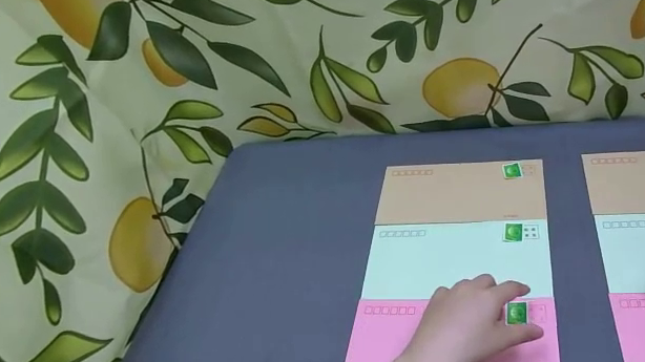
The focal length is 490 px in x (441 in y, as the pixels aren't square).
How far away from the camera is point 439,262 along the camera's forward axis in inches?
22.83

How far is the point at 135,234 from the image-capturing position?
0.632m

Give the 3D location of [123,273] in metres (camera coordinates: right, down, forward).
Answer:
(-0.204, 0.108, 0.613)

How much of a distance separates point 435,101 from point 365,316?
32.4cm

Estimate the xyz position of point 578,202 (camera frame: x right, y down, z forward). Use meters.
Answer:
(0.316, 0.033, 0.555)

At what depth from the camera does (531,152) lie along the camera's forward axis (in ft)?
2.091

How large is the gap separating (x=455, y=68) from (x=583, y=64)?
0.543 feet

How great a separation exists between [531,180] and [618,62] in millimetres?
203

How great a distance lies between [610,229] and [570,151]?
0.141m

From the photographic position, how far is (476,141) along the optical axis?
69.5cm

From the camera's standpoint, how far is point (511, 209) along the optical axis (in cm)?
58.7

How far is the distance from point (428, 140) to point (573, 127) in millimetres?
219

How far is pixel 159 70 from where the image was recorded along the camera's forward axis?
0.690 metres

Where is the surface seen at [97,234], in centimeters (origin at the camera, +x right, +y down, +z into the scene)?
(-21.9, 5.7, 58.2)

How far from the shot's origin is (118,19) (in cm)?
62.8

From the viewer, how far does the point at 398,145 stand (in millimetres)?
744

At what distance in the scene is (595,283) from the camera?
1.601ft
